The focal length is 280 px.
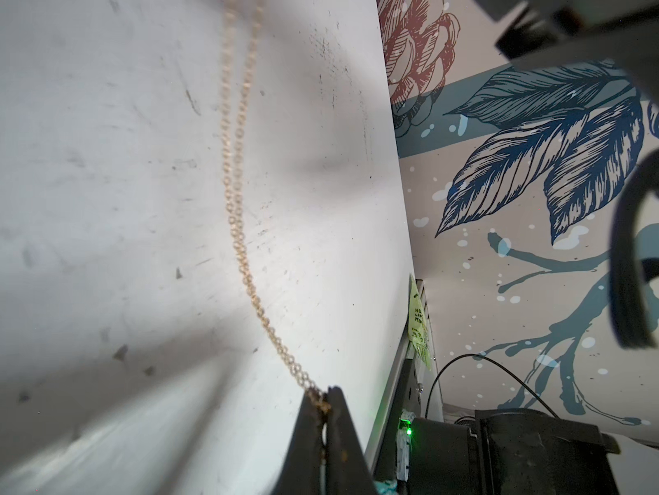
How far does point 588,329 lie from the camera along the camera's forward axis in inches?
17.52

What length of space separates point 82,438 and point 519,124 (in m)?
0.522

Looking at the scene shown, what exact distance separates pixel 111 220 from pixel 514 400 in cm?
67.2

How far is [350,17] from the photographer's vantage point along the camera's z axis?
27.9 cm

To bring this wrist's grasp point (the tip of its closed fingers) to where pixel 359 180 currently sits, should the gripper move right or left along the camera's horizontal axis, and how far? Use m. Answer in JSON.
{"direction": "right", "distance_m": 0.030}

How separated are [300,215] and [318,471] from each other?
11.6cm

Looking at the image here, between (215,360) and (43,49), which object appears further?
(215,360)

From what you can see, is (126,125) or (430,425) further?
(430,425)

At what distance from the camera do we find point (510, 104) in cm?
40.7

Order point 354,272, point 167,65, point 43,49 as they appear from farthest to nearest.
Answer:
point 354,272 → point 167,65 → point 43,49

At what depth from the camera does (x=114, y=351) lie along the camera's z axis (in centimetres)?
7.1

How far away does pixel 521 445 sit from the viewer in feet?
0.713

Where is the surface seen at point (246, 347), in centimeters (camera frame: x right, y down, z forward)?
(-3.4, 3.8, 11.4)

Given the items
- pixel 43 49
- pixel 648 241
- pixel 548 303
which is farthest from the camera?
pixel 548 303

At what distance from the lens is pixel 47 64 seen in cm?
6.2

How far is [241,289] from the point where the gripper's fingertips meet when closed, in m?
0.050

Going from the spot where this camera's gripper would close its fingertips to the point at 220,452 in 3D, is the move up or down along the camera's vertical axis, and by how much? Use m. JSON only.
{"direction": "down", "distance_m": 0.020}

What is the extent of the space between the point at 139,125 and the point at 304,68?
0.132 m

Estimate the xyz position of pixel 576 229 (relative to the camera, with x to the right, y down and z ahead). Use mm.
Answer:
(356, -24, 412)

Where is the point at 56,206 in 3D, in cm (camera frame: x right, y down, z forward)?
(-6.4, -0.9, 6.2)

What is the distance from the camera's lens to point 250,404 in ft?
0.373

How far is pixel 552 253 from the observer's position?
1.426ft

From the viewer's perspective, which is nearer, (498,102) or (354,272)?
(354,272)

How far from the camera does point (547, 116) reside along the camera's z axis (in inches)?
15.40

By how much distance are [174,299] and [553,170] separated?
0.500m

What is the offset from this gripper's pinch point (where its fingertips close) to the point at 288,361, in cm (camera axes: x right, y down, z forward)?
(-1.8, 0.5, 4.4)

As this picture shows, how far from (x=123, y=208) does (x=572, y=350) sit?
0.617 meters
